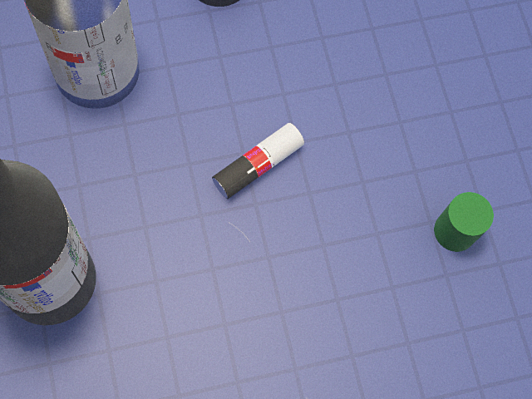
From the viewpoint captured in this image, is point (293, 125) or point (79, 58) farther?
point (293, 125)

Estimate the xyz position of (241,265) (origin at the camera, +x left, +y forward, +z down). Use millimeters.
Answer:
(16, 586, 43)

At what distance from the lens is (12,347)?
56.2 cm

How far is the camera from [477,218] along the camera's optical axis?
22.18 inches

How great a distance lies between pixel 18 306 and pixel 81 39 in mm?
159

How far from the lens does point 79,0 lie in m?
0.490

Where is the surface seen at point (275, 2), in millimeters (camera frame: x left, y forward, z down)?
(-7, 649, -143)

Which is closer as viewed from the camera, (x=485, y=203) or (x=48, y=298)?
(x=48, y=298)

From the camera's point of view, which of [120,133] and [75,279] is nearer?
[75,279]

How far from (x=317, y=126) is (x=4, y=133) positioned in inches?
8.43

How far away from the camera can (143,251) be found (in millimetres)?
586

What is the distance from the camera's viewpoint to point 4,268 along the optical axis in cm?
43.3

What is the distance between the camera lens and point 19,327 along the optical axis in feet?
1.856

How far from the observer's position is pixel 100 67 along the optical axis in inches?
22.09

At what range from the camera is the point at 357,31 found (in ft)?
2.118

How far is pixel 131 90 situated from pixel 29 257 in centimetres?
21.4

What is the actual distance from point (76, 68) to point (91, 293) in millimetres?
143
